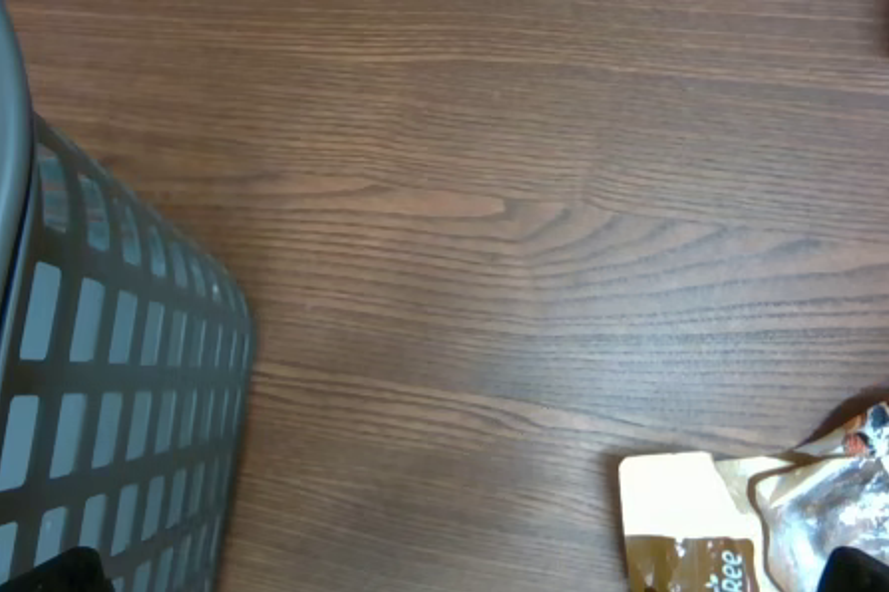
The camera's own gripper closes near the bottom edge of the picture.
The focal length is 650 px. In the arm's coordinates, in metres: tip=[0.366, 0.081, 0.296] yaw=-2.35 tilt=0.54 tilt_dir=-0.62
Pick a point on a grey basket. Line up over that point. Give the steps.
Grey basket: pixel (22, 348)
Going straight down, the gripper lands at: (475, 452)
Gap right in the picture ≈ -0.109 m
Gap up in the picture ≈ 0.041 m
Picture right, in the arm's axes = (cos(yaw), sin(yaw)) = (cos(-2.35), sin(-2.35)) = (-0.703, -0.711)
Picture up, in the arm's axes = (-sin(yaw), cos(yaw)) = (0.711, -0.703)
Move = gap right × picture right + gap up × picture up = -0.109 × (-0.703, -0.711) + 0.041 × (0.711, -0.703) = (0.106, 0.049) m
Target = tip + move = (0.366, 0.081) + (0.106, 0.049) = (0.472, 0.130) m
Length of the move = √(0.106² + 0.049²) = 0.117 m
Lined up already (within 0.02 m)? 0.117 ≥ 0.02, so no
